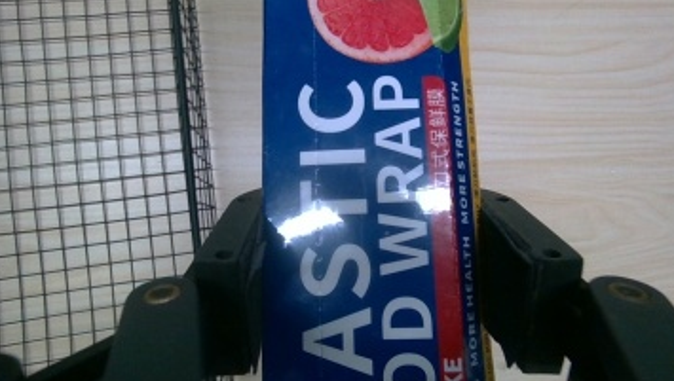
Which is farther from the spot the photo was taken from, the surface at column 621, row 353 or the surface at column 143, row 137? the surface at column 143, row 137
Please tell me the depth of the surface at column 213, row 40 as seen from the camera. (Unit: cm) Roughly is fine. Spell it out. twenty-seven centimetres
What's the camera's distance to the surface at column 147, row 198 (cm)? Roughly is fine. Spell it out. twenty-five centimetres
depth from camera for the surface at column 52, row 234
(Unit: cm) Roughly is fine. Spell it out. twenty-four centimetres
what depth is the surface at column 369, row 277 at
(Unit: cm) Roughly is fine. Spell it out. seven centimetres
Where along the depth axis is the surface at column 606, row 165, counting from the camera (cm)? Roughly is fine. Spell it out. thirty centimetres
